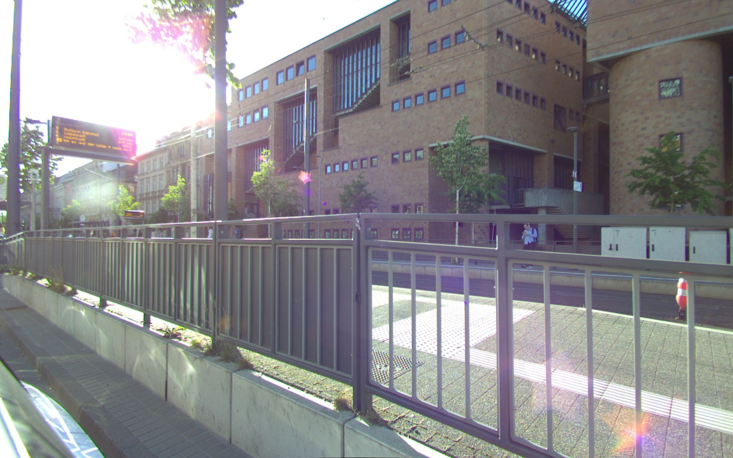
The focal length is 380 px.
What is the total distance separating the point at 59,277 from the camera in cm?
597

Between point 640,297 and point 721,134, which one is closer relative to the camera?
point 640,297

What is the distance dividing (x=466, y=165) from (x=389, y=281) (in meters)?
5.63

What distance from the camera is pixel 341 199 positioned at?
3145 cm

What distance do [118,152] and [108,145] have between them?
0.23 meters

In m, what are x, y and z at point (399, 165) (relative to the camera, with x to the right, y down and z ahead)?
(3.30, -5.15, 32.34)

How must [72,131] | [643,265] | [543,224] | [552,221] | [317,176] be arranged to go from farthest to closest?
[317,176]
[552,221]
[543,224]
[643,265]
[72,131]

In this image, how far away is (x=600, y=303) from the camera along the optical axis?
788cm

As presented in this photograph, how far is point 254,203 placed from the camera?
53.2 meters

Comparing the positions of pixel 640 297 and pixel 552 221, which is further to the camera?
pixel 552 221

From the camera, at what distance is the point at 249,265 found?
18.1 metres

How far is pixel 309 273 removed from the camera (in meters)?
14.2

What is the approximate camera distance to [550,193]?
2925 centimetres

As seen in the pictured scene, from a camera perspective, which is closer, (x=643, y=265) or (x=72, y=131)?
(x=72, y=131)

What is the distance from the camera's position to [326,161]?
3835 cm

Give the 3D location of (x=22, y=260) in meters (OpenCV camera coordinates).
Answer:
(-7.12, 0.67, 8.00)

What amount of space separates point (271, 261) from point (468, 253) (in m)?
9.42

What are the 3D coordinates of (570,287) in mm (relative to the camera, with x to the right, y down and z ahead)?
(5463, 1529, 9943)

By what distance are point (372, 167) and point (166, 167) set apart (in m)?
44.2

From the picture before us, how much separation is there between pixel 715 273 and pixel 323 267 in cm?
1276

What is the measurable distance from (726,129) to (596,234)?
12.1 m

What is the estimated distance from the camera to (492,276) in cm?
1145

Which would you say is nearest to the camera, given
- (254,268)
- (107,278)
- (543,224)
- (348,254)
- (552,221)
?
(107,278)
